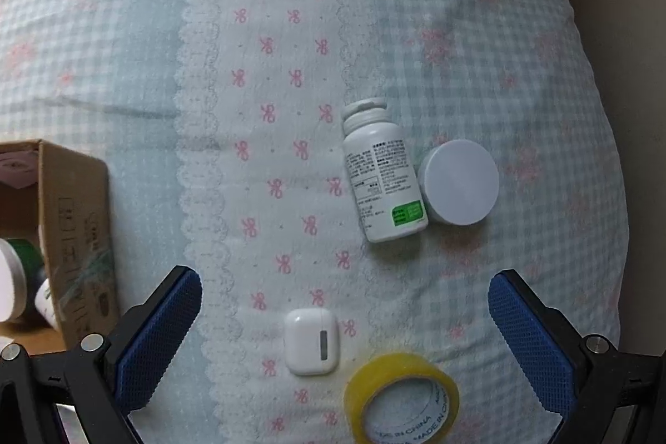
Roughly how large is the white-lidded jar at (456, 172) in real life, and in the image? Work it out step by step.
True span ≈ 6.9 cm
Endpoints: (447, 142), (474, 224)
Span in the image = sqrt((474 - 447)^2 + (224 - 142)^2) = 86 px
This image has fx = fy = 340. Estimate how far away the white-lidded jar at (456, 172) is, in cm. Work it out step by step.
Depth = focal length * true span / span in the image = 340 * 6.9 / 86 = 27.3 cm
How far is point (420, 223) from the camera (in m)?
0.242
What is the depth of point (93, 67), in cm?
23.5
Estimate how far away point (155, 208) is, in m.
0.244
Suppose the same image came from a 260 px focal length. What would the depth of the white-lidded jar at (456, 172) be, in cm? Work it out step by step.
Depth = focal length * true span / span in the image = 260 * 6.9 / 86 = 20.9 cm
